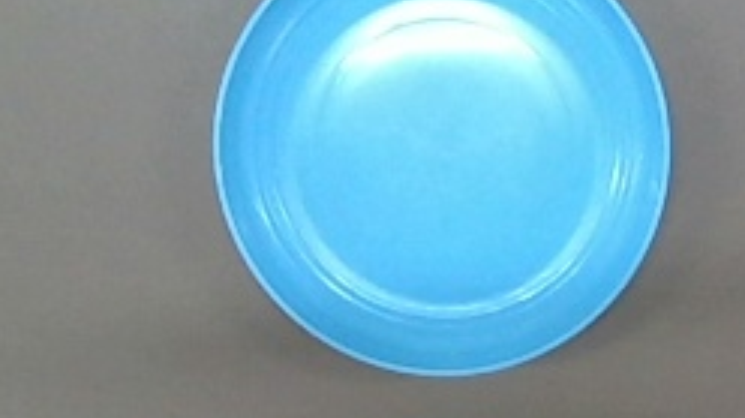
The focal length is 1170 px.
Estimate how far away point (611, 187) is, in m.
0.523
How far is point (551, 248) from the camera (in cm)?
53.2
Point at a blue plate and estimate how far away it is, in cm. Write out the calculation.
Pixel: (443, 145)
Opposite edges: (217, 147), (668, 147)
Apparent span = 668 - 217 = 451 px
Actual span ≈ 19.6 cm
Distance = focal length · actual span / apparent span = 1170 · 19.6 / 451 = 50.8 cm
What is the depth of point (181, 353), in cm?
54.5
